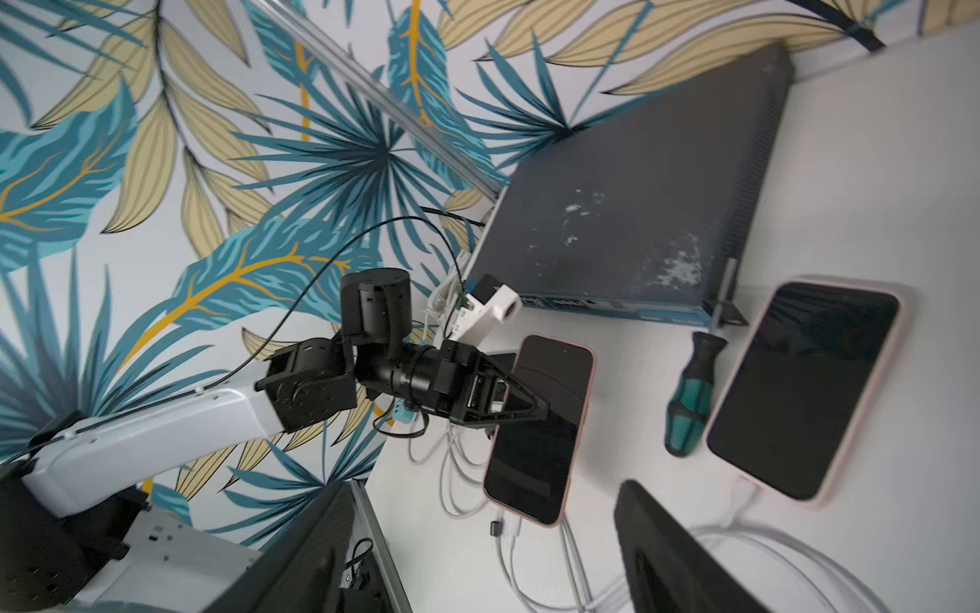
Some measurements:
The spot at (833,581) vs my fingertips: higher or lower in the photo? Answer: lower
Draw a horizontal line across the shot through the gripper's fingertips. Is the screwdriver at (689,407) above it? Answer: yes
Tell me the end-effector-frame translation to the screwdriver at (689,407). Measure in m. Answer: 0.168 meters right, 0.110 meters down, 0.154 meters forward
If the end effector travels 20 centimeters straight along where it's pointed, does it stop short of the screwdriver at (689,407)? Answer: no
